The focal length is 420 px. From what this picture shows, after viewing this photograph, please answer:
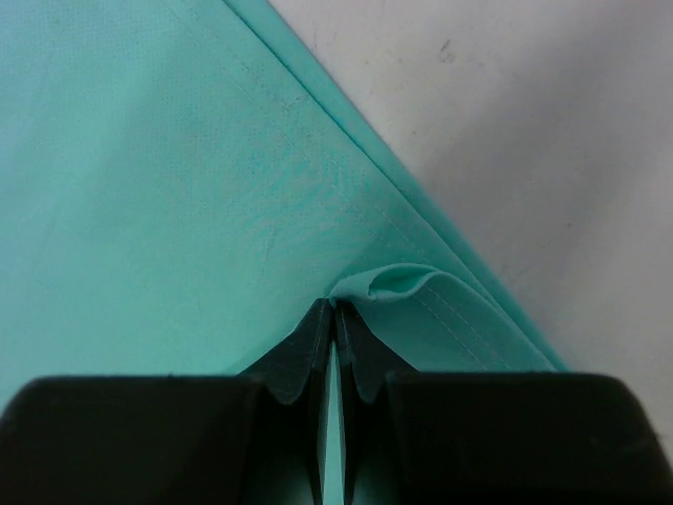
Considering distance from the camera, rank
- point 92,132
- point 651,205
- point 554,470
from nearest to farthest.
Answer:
1. point 554,470
2. point 651,205
3. point 92,132

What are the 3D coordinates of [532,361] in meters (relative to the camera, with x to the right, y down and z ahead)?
(0.068, 0.038, 0.142)

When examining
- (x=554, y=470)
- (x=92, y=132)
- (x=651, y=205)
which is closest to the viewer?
(x=554, y=470)

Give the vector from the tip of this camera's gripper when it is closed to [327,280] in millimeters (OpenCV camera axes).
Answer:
(0, -8, 2)

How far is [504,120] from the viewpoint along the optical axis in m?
0.129

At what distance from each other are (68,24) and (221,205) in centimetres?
8.4

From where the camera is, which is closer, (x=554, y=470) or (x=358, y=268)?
(x=554, y=470)

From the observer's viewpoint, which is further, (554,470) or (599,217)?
(599,217)

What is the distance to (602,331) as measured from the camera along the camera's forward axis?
13.8 cm

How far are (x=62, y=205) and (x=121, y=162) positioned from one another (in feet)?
0.108

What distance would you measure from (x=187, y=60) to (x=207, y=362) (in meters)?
0.114

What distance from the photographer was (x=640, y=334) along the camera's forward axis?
0.448 feet

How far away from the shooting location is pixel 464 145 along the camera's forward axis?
0.133 m

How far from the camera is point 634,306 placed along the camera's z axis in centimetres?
13.5

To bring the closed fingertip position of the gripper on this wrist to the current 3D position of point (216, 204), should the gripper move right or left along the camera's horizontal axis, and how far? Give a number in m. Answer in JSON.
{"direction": "left", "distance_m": 0.041}

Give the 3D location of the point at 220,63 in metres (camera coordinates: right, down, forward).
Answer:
(-0.039, -0.064, 0.140)

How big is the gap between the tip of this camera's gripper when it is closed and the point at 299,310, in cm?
1.3

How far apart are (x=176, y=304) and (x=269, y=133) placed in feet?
0.254

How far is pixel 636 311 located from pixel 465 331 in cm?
5.6

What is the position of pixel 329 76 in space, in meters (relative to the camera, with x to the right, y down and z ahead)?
(-0.002, -0.057, 0.136)

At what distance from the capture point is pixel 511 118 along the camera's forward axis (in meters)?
0.129

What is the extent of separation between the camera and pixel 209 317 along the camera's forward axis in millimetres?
163

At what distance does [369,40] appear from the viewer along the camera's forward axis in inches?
5.16

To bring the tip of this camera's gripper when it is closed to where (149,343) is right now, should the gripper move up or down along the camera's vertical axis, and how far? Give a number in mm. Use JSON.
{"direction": "down", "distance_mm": 20}

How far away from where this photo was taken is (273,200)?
0.149 meters

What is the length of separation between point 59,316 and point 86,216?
0.048 m

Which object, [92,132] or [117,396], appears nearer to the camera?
[117,396]
